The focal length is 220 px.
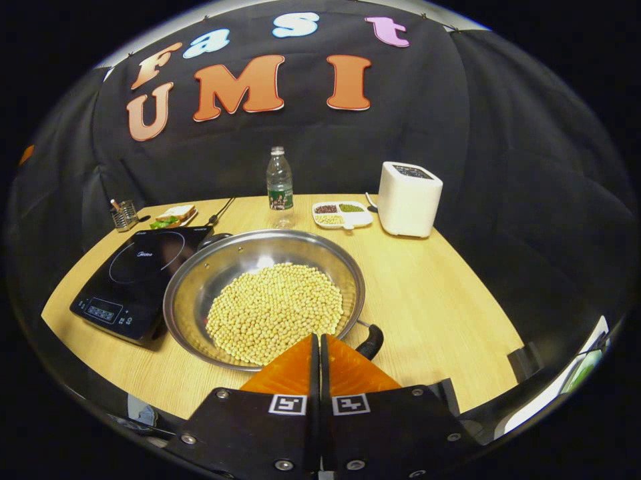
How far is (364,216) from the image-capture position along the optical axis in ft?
1.838

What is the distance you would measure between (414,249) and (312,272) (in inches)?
9.68

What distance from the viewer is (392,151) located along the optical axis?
2.467 feet

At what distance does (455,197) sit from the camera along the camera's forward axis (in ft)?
2.619

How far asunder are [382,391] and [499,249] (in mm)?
845

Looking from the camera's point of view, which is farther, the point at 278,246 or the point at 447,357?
the point at 278,246

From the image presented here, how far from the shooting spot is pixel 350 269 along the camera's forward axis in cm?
28.8

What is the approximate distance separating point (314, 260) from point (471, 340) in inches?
11.71

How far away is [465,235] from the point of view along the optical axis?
30.17 inches

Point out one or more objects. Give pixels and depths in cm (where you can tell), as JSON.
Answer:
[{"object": "water bottle", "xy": [280, 180]}, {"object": "table", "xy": [443, 300], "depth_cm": 30.5}, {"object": "glass holder", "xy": [123, 215]}, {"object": "wide steel pot", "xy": [202, 280], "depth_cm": 29.1}, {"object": "black induction cooktop", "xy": [132, 280]}, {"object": "sandwich", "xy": [175, 215], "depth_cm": 54.2}]

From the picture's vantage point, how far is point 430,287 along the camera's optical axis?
334 millimetres

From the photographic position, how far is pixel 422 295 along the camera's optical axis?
1.055 feet

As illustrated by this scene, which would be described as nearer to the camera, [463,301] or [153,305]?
[153,305]

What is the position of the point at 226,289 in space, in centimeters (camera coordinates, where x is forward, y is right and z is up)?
(30.9, -14.9, -8.8)

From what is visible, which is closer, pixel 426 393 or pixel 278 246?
pixel 426 393

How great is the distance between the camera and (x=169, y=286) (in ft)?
0.741

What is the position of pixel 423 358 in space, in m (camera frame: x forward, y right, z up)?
(0.214, 0.136, -0.174)

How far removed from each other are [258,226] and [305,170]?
1.233 feet
